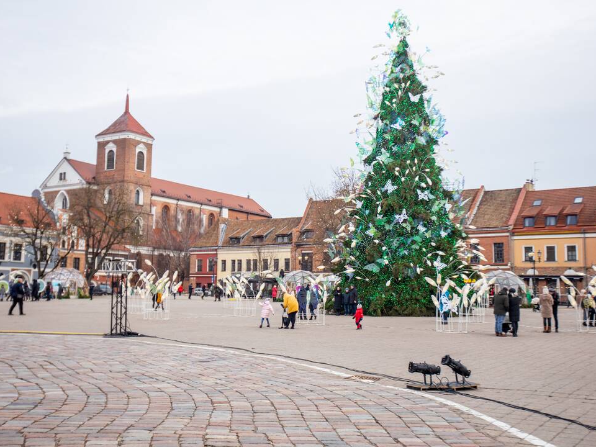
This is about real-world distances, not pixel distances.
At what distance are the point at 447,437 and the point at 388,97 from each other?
83.7 feet

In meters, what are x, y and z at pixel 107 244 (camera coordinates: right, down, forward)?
(-19.05, 2.14, 60.85)

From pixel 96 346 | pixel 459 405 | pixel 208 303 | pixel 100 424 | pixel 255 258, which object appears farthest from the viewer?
pixel 255 258

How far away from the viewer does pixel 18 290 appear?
2640cm

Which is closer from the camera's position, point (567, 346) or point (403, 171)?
point (567, 346)

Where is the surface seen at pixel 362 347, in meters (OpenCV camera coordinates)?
(1.54, 2.97, 14.76)

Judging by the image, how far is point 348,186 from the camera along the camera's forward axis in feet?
163

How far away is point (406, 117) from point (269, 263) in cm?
4809

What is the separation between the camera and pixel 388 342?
1614cm

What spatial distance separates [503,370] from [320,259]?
176 feet

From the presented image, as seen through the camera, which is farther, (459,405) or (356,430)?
(459,405)

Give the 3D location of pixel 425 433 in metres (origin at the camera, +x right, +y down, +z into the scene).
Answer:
(1.25, 2.05, 6.03)

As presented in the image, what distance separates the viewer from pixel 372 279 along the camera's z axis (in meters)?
29.0

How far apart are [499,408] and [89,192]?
57184mm

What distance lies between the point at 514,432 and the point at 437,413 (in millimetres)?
1000

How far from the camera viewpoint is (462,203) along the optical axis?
3065cm

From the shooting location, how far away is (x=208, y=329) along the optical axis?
775 inches

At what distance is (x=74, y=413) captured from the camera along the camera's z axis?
257 inches

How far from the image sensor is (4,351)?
39.6 ft

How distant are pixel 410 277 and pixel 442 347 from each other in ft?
44.0

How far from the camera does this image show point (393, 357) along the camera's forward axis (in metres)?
12.8

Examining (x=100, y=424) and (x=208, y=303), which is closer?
(x=100, y=424)

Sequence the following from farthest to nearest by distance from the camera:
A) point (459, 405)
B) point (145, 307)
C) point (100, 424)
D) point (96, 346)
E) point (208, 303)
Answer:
point (208, 303)
point (145, 307)
point (96, 346)
point (459, 405)
point (100, 424)
